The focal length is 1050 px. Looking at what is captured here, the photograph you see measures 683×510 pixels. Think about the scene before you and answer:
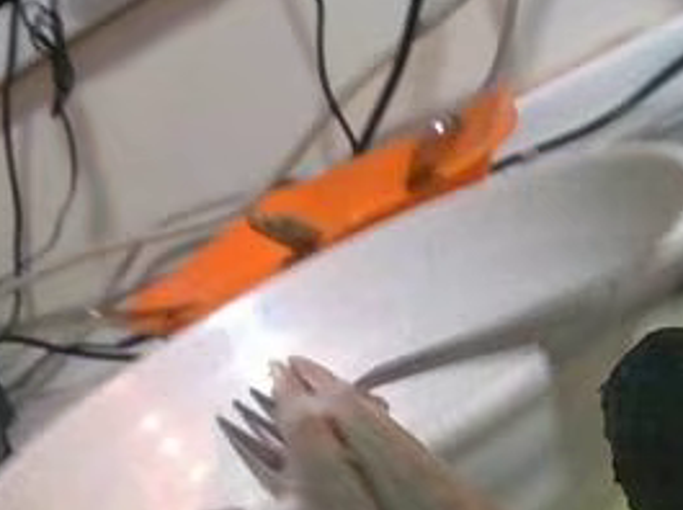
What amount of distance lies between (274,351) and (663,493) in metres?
0.190

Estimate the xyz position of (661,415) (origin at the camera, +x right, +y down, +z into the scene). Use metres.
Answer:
(0.028, 0.015, 0.097)

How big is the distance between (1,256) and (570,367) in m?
0.621

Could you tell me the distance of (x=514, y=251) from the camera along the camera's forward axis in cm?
25.3

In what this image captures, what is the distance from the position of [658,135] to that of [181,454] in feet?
1.096

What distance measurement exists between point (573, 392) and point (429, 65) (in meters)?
0.507

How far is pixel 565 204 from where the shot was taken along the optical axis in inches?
9.44

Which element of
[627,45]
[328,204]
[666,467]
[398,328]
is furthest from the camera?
[627,45]

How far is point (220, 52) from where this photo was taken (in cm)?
64.4

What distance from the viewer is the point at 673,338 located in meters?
0.101

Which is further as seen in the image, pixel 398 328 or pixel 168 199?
pixel 168 199

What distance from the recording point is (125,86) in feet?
2.169

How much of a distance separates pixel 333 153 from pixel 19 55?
0.670 feet

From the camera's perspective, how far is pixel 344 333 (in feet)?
0.916

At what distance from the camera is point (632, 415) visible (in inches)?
4.04

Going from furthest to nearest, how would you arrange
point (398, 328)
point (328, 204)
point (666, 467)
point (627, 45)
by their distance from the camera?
point (627, 45) → point (328, 204) → point (398, 328) → point (666, 467)

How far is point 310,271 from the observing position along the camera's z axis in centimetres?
28.9

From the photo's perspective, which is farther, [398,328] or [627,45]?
[627,45]

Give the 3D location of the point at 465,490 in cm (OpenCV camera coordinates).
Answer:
(1.4, 2.8, 12.3)

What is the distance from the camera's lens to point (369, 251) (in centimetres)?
28.4

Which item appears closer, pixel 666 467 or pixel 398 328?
pixel 666 467

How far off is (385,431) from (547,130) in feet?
1.641

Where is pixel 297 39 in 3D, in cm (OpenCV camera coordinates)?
(-2.8, -12.8, 63.4)
